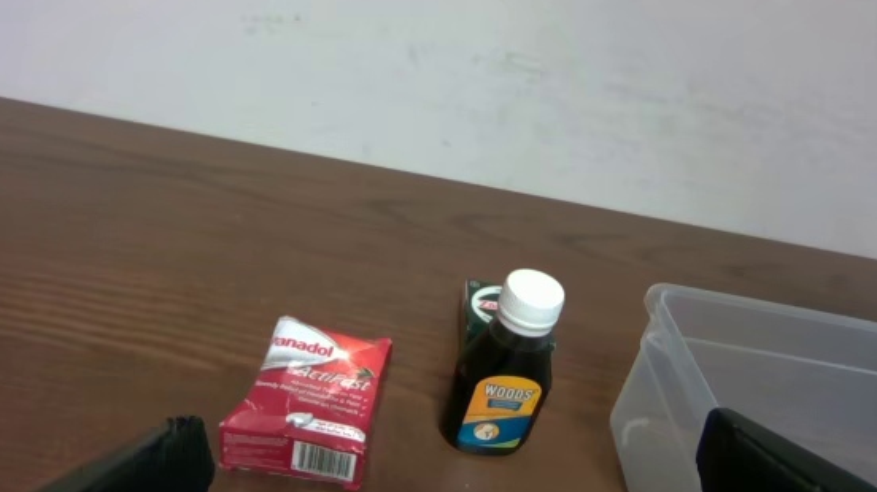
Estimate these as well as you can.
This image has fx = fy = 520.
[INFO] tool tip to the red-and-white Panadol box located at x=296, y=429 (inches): 6.8
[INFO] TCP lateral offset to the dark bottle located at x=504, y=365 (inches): 1.2 to the right
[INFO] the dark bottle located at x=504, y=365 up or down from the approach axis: down
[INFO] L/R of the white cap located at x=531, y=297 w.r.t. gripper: right
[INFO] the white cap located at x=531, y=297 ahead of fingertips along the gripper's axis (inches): 5.6
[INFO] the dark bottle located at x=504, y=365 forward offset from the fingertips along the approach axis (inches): 5.4
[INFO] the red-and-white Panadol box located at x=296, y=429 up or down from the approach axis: down
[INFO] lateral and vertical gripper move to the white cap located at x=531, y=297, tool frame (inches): 1.7 to the right, 2.1 down
